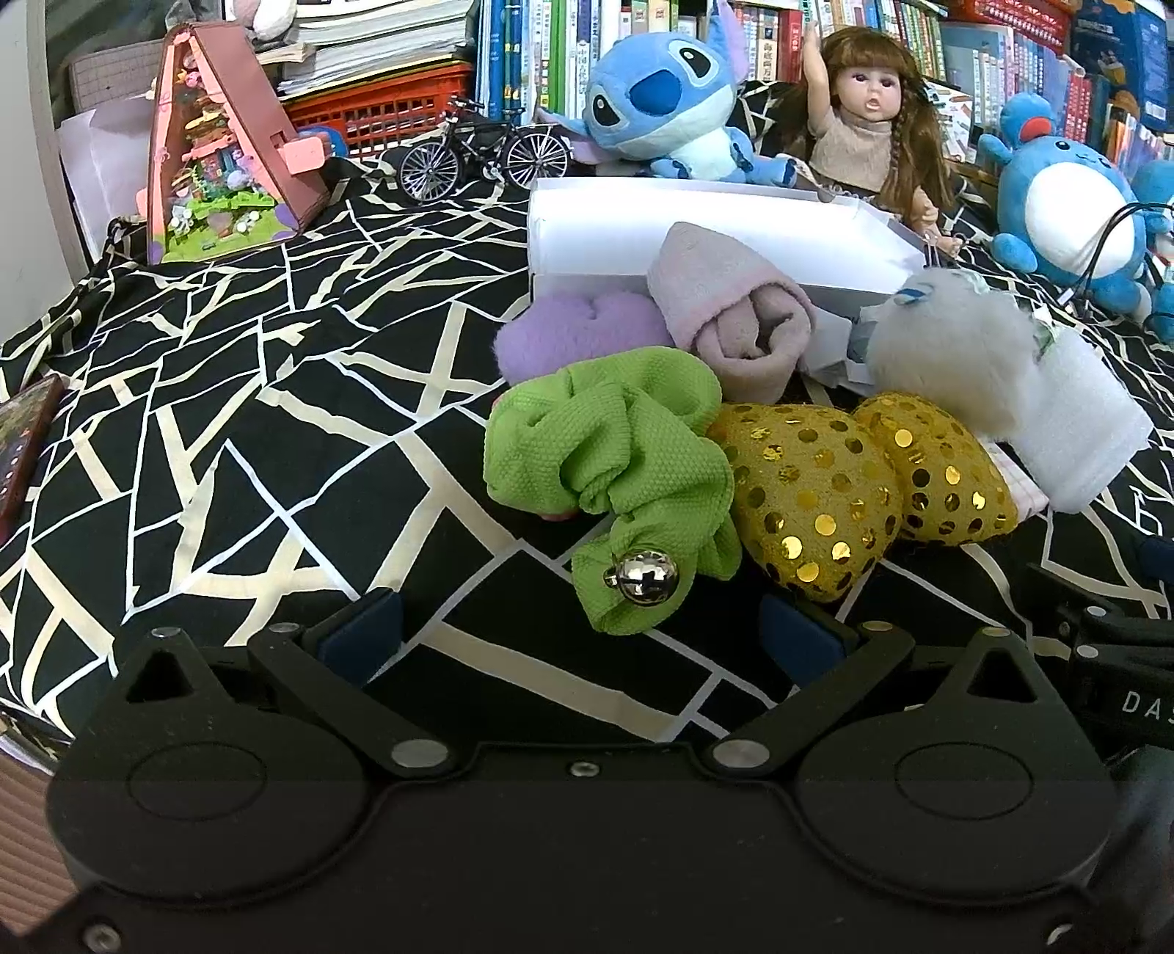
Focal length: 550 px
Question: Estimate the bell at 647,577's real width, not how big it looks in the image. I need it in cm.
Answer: about 1.5 centimeters

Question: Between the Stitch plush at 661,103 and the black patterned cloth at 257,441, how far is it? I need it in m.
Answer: about 0.419 meters

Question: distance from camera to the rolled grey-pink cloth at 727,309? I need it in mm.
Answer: about 187 millimeters

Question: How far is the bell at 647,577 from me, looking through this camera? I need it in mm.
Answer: about 123 millimeters

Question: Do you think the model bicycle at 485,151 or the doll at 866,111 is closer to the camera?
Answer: the doll

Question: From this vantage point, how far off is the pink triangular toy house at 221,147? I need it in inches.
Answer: about 14.4 inches

